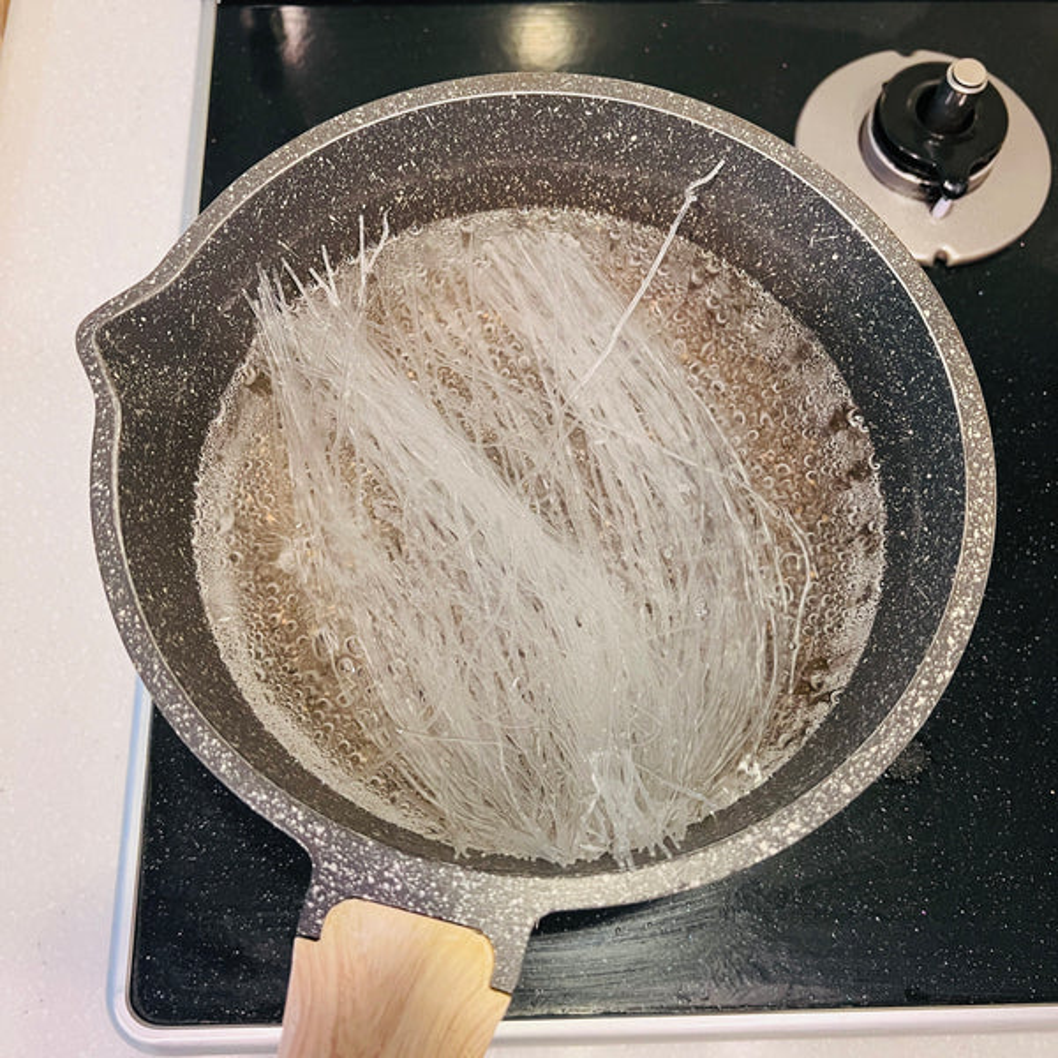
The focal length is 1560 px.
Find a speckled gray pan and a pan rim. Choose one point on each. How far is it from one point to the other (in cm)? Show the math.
Speckled gray pan: at (600, 173), depth ≈ 38.6 cm
Pan rim: at (466, 879), depth ≈ 31.4 cm
Offset in the image plane ≈ 16.1 cm
Depth offset = 38.6 - 31.4 = 7.2 cm
Total distance = √(offset in the image plane² + depth offset²) = √(16.1² + 7.2²) = 17.6 cm
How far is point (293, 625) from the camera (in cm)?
36.6
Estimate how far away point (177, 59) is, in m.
0.439
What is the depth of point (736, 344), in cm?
39.3
